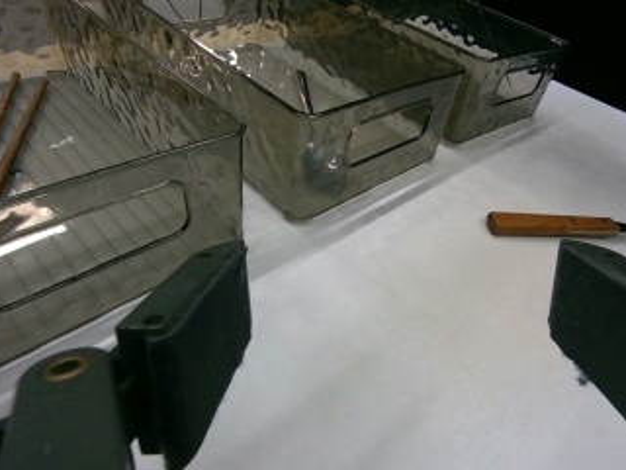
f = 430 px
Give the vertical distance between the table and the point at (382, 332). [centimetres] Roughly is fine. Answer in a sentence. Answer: Its height is 0 cm.
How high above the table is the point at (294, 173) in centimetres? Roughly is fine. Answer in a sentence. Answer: It's 4 cm up.
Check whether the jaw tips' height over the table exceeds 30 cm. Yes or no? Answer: No
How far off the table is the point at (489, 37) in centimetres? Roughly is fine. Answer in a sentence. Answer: Its height is 5 cm.
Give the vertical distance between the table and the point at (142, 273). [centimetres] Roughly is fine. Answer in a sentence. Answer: It's 2 cm up.
